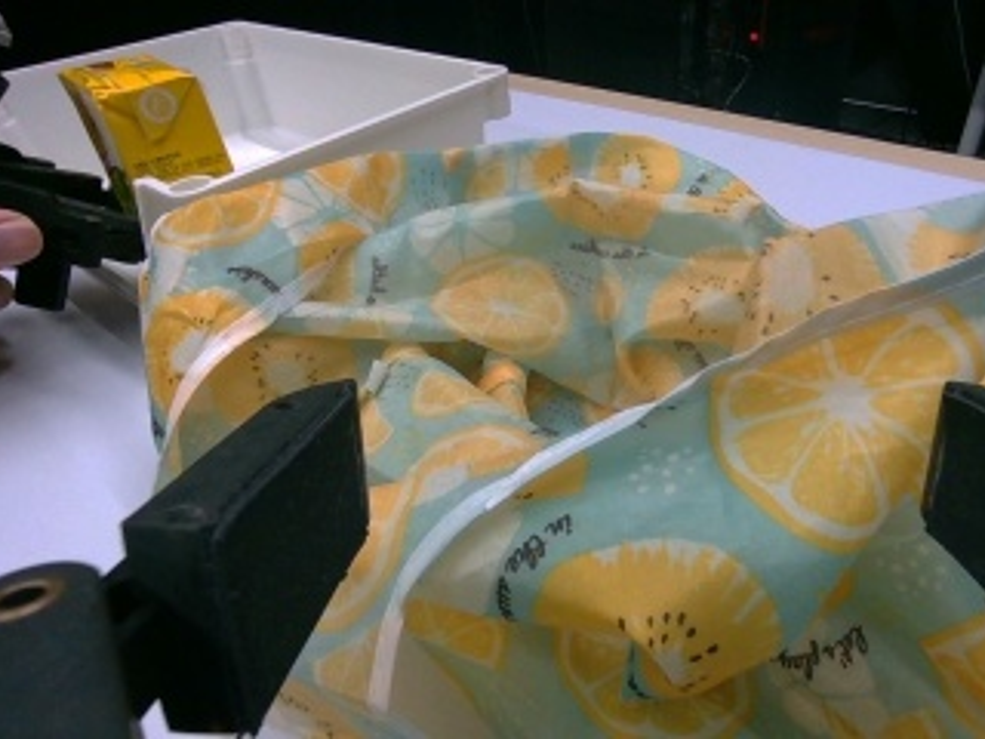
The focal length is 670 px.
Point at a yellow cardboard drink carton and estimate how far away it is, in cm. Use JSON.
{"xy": [136, 96], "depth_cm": 30.0}
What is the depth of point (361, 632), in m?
0.129
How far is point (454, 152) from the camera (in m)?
0.287
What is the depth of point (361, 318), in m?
0.226
